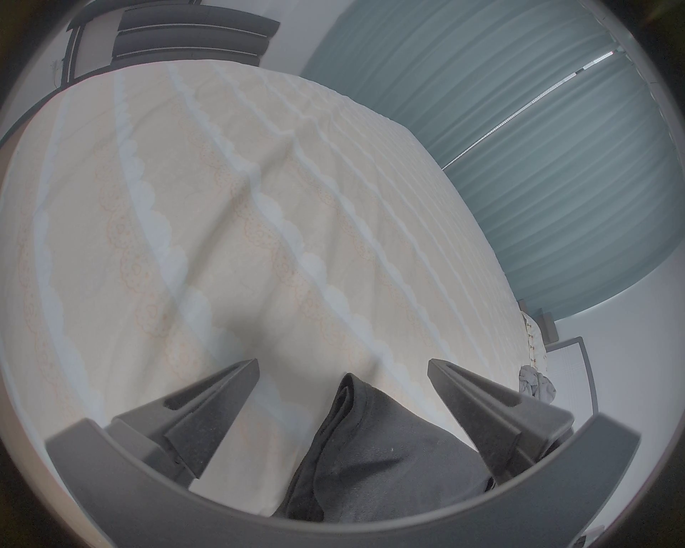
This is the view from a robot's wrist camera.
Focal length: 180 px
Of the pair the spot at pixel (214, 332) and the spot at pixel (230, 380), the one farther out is the spot at pixel (214, 332).
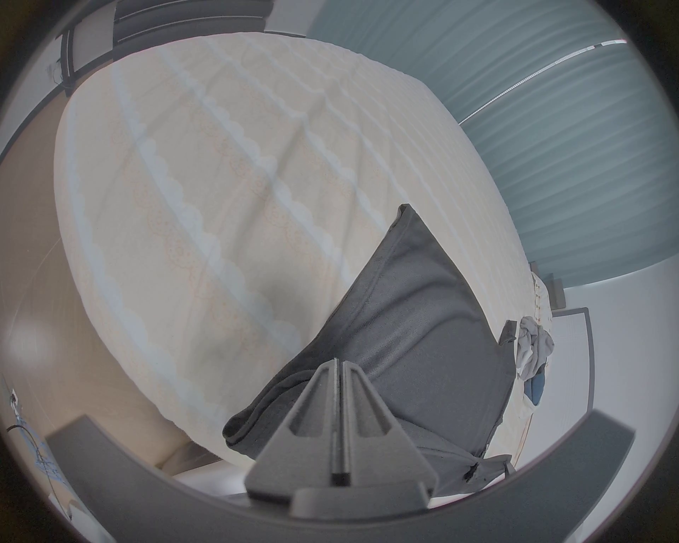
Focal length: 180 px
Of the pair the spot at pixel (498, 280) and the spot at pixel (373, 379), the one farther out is the spot at pixel (498, 280).
